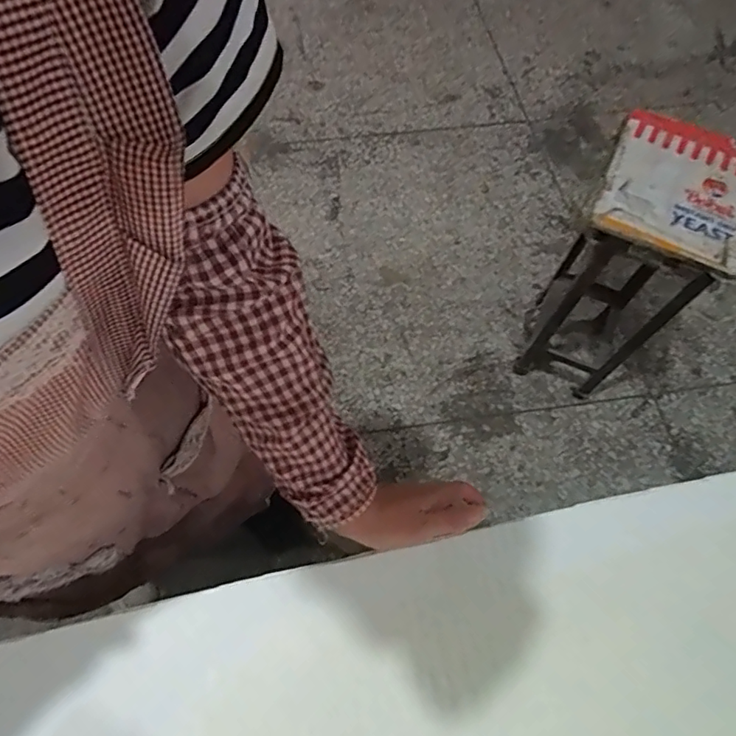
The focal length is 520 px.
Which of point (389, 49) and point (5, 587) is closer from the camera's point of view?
point (5, 587)

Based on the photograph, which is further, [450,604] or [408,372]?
[408,372]

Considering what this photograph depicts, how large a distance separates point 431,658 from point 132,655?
24.3 cm

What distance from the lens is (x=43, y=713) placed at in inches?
15.35

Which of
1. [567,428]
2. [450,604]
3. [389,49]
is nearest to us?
[450,604]

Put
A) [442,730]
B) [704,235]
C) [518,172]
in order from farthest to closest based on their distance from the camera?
[518,172]
[704,235]
[442,730]

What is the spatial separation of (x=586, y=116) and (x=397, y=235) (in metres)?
0.927

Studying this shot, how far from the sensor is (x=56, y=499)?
1.115 feet

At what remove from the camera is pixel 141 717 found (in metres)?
0.396

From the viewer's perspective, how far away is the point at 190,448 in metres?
0.470

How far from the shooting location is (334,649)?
16.76 inches

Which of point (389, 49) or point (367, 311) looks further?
point (389, 49)

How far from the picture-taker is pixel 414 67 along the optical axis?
209.0 centimetres

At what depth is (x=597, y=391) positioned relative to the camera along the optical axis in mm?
1400

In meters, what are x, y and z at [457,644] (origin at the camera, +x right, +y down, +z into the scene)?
(0.075, 0.232, 0.431)

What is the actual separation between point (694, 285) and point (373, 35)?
5.808ft

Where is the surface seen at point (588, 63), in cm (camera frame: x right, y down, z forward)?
(86.9, -119.8, 209.8)

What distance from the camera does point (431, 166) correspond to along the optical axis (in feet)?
5.804

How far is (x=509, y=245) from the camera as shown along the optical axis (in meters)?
1.636

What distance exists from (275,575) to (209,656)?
8.0cm

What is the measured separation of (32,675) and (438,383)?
109.7 centimetres

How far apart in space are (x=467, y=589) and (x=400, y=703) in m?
0.105

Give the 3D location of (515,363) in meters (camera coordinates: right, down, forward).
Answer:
(0.401, -0.010, 1.424)
